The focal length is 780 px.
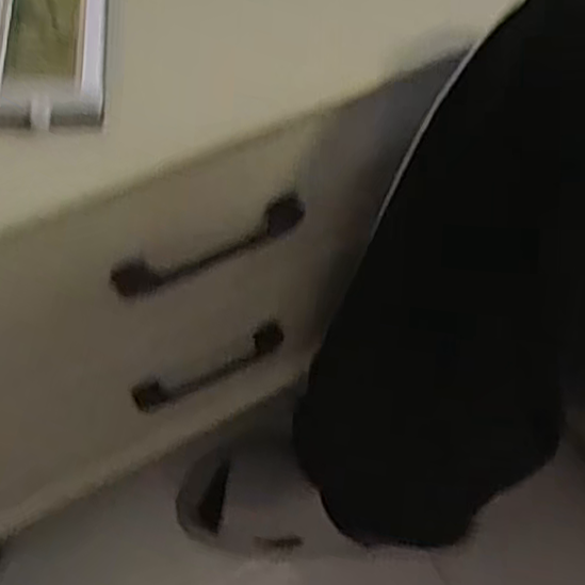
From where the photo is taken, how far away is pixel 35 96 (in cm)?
36.1

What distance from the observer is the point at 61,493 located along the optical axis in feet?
2.031

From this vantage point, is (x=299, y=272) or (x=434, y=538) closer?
(x=299, y=272)

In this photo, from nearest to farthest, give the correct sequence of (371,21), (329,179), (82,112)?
1. (82,112)
2. (329,179)
3. (371,21)

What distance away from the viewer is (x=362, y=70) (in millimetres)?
730

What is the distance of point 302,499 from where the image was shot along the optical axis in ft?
2.307

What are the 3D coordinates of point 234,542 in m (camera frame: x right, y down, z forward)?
(-0.053, 0.228, 0.714)

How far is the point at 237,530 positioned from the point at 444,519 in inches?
7.32

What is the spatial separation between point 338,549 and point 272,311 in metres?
0.247

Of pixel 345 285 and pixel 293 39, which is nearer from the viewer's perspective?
pixel 345 285

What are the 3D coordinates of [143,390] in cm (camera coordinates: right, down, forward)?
(-10.9, 7.1, 56.9)

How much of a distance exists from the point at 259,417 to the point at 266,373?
0.152 metres

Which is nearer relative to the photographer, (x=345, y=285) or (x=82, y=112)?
(x=82, y=112)

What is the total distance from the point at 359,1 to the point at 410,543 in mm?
477

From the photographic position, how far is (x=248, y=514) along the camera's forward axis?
0.708 metres

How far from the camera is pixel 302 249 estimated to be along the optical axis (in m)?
0.556

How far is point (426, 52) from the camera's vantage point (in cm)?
43.3

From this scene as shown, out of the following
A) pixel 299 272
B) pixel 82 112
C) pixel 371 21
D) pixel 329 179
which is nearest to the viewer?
pixel 82 112

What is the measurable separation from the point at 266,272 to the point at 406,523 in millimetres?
284

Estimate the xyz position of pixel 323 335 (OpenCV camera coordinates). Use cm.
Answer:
(2.5, 3.4, 62.4)

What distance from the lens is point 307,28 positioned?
2.274ft

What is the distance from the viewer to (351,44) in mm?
706

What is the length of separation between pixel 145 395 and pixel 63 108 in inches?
10.25
